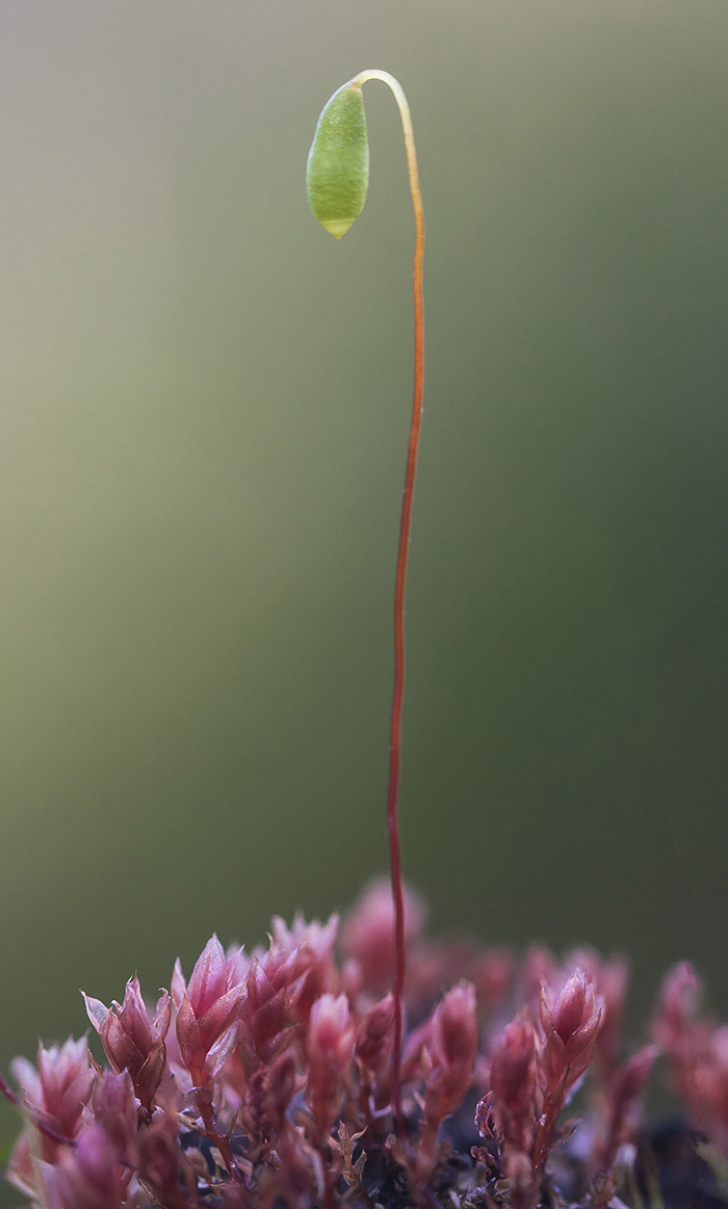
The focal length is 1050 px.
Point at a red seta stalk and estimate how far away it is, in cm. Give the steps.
Location: (403, 585)
Opposite edges: (395, 1129), (403, 92)
Size in pixels = √((403 − 395)² + (1129 − 92)²) = 1037 px
True size ≈ 2.0 cm
Distance from the camera = focal length × true size / size in pixels = 1050 × 2.0 / 1037 = 2.0 cm
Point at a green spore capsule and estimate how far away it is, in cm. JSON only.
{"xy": [339, 161], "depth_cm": 2.0}
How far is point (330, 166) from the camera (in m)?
0.020
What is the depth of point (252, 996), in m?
0.020
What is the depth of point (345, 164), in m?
0.020
